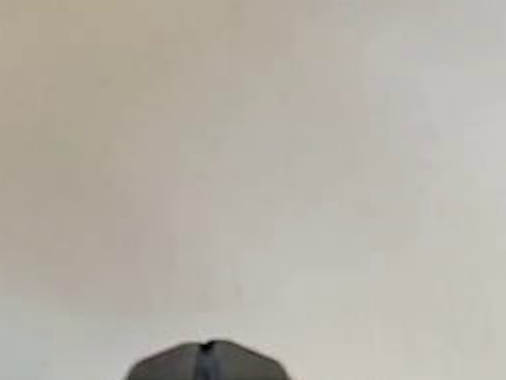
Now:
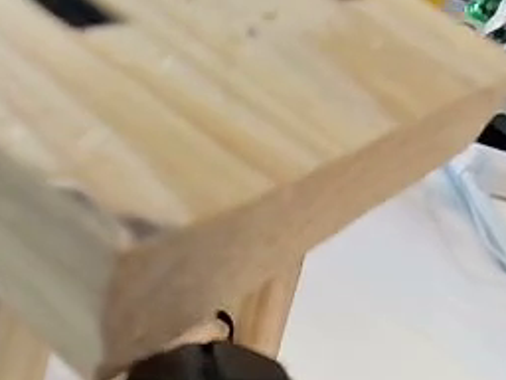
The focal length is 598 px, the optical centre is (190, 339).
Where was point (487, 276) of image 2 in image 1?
out of view
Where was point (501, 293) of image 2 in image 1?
out of view
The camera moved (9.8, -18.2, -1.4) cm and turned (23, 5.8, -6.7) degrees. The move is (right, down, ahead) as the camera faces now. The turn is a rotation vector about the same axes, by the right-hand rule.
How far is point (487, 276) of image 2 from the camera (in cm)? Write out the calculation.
In image 1: out of view, so can't triangulate
Depth ~ 55.0 cm
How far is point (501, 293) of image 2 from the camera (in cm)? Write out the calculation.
In image 1: out of view, so can't triangulate
Depth ~ 53.5 cm
